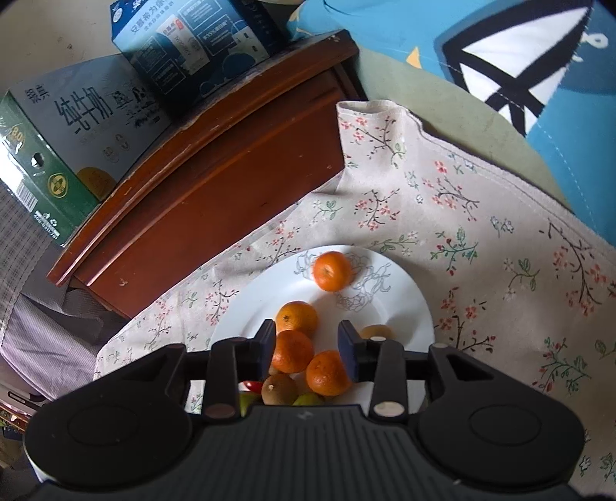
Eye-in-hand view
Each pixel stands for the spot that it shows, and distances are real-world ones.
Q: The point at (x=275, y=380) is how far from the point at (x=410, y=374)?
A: around 12.8 cm
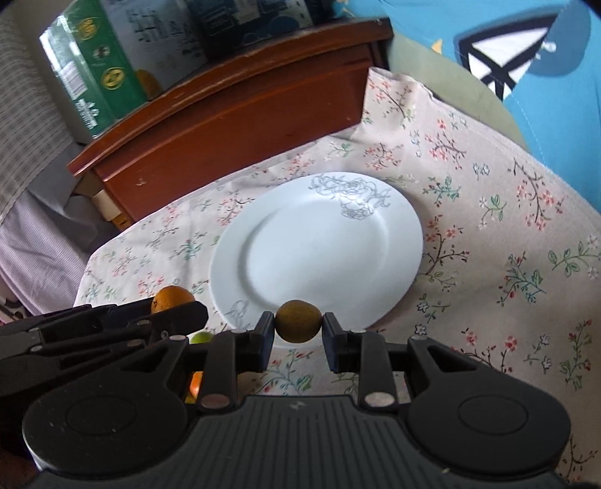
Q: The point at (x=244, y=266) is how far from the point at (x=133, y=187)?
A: around 25.1 cm
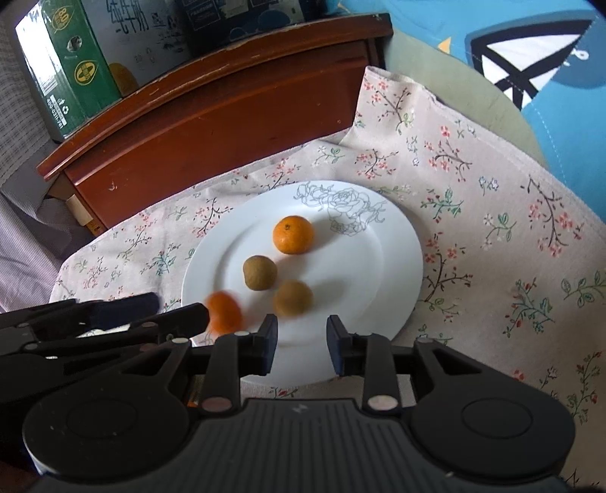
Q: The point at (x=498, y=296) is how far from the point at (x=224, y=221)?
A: around 26.4 cm
